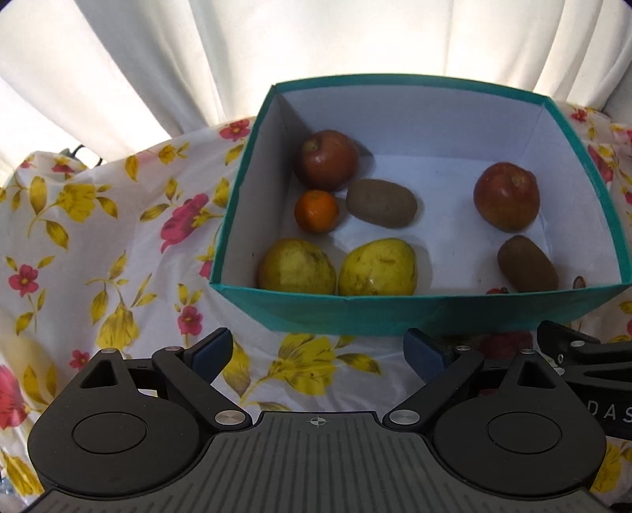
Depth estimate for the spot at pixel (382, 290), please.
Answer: 20.1 centimeters
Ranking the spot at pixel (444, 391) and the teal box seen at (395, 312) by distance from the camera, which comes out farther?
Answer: the teal box seen at (395, 312)
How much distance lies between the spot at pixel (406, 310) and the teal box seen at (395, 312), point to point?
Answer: 0.8 centimeters
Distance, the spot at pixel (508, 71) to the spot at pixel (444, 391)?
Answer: 47.9 centimeters
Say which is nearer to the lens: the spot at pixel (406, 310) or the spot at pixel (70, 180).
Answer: the spot at pixel (406, 310)
